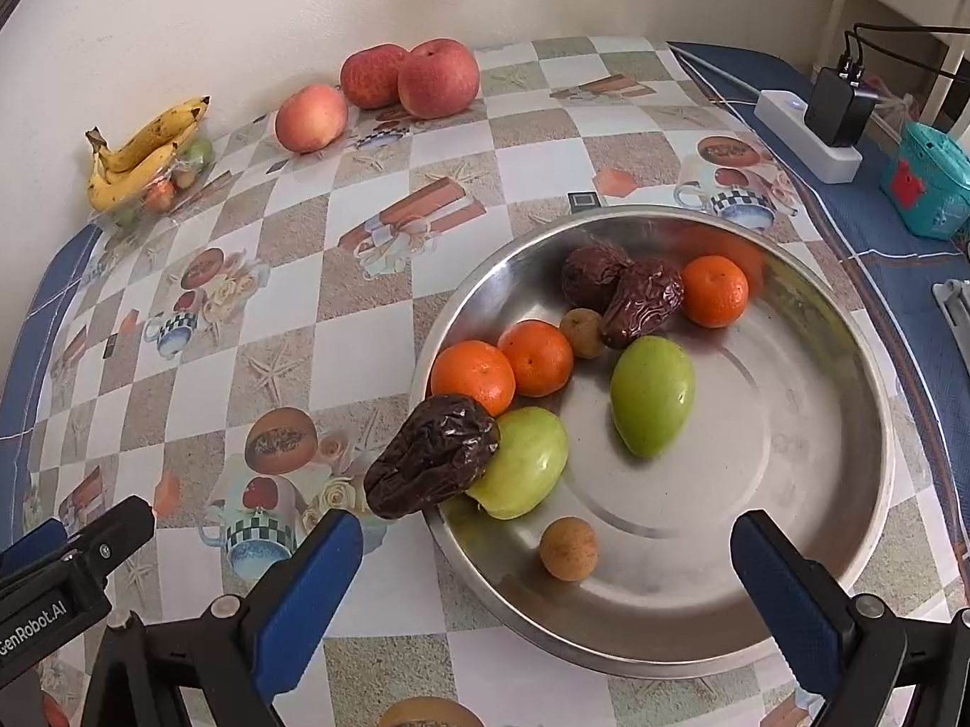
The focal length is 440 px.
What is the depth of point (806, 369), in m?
0.211
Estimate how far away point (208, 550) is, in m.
0.185
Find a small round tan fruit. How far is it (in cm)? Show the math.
Pixel: (567, 550)
Endpoints: (538, 548), (597, 548)
Apparent span = 597 − 538 = 59 px
Real span ≈ 2.3 cm
Depth = focal length × real span / apparent span = 440 × 2.3 / 59 = 17.2 cm
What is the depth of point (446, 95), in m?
0.307
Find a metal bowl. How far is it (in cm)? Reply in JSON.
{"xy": [788, 431], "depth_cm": 20.3}
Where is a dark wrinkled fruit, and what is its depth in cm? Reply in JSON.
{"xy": [444, 446], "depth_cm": 14.2}
